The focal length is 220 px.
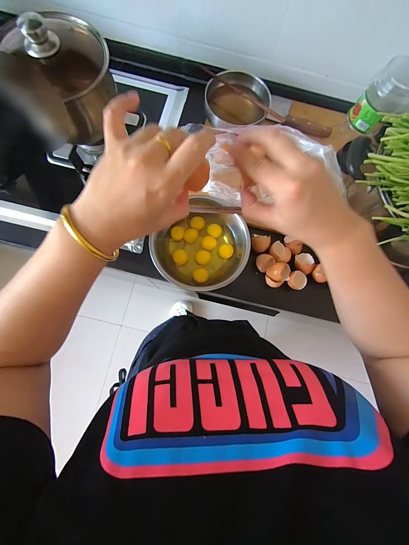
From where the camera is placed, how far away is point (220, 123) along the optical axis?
0.527m

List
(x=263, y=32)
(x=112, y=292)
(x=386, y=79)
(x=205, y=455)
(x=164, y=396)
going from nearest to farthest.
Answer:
(x=205, y=455), (x=164, y=396), (x=386, y=79), (x=263, y=32), (x=112, y=292)

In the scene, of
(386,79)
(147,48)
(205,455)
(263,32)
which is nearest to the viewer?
(205,455)

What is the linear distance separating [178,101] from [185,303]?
33.67 inches

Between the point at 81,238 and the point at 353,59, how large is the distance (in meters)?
0.758

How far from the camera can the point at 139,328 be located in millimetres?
1233

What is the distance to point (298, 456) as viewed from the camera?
0.159 metres

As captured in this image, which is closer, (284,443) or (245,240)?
(284,443)

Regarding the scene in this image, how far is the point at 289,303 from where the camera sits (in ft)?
1.805

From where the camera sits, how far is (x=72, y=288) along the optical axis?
0.216m

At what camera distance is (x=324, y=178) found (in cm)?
18.2

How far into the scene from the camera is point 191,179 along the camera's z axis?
0.234 meters

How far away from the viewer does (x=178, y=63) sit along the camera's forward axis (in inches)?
24.25

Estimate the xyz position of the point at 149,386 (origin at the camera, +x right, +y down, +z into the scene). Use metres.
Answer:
(-0.050, 0.104, 0.202)

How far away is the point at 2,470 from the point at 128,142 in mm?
249

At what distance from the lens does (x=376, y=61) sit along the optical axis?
0.543 m

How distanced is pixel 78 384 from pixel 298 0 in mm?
1516

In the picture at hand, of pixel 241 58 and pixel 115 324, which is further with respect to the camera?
pixel 115 324

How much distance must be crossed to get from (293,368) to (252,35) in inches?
29.07

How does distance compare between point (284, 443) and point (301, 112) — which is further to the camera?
point (301, 112)

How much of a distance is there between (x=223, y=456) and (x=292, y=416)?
64 millimetres

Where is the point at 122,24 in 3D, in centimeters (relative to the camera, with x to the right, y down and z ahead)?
(-21.1, -64.3, 57.6)

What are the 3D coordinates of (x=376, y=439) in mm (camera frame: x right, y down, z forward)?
(128, 124, 165)
